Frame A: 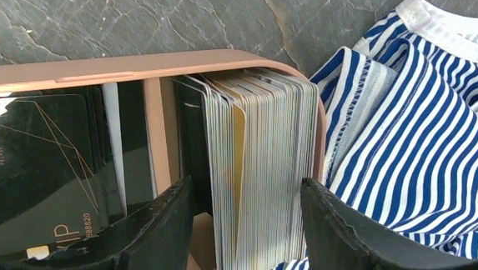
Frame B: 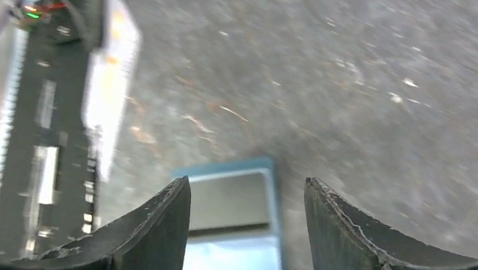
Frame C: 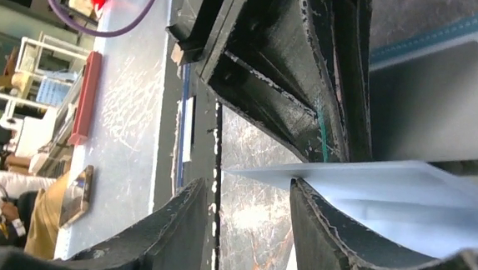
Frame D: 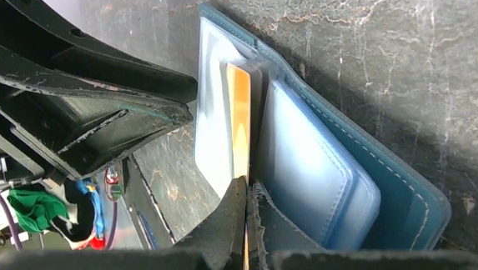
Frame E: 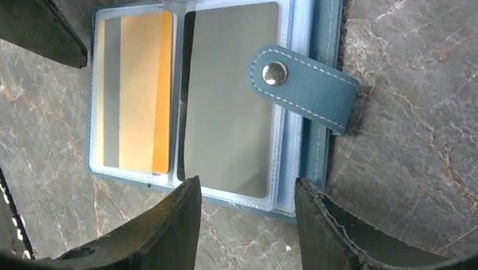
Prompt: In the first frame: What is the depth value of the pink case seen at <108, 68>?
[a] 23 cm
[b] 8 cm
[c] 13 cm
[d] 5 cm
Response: [c] 13 cm

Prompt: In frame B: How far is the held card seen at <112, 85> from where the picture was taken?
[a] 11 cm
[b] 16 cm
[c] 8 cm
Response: [b] 16 cm

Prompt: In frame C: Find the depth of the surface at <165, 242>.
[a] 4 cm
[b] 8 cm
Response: [b] 8 cm

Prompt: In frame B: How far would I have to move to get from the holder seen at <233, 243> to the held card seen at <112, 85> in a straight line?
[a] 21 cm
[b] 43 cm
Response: [a] 21 cm

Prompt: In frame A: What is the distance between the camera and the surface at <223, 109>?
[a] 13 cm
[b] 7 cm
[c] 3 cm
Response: [a] 13 cm

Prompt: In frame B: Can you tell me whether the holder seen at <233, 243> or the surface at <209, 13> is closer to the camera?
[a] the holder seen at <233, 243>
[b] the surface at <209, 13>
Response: [a] the holder seen at <233, 243>

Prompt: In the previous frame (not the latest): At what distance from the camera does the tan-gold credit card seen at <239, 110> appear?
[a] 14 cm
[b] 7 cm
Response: [a] 14 cm

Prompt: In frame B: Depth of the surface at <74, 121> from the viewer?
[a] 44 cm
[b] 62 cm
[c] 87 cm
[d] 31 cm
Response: [a] 44 cm

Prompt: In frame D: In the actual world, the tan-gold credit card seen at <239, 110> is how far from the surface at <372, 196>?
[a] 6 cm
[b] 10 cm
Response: [a] 6 cm

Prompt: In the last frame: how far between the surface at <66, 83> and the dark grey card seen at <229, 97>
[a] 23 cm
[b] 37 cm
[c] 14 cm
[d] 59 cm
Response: [c] 14 cm

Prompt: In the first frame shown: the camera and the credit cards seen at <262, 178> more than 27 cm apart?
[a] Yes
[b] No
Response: [b] No

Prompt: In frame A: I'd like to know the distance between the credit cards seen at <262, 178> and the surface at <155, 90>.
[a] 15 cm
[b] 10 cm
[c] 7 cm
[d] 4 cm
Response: [c] 7 cm

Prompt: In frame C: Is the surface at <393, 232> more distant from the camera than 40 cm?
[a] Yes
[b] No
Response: [b] No

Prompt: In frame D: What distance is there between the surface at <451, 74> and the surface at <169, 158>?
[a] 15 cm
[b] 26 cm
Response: [b] 26 cm

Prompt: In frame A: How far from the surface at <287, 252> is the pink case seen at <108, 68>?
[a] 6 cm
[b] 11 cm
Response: [b] 11 cm

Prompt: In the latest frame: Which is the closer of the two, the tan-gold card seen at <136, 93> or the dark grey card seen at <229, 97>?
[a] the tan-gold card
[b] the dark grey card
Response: [b] the dark grey card

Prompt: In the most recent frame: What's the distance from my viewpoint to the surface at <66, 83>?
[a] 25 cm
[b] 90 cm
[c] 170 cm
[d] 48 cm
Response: [a] 25 cm

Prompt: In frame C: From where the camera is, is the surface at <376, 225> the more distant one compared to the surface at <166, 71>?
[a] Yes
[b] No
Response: [b] No

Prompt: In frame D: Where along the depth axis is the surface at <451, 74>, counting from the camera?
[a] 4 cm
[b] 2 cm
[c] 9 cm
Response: [c] 9 cm

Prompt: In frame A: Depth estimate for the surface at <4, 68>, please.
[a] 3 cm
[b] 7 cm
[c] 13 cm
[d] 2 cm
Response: [c] 13 cm

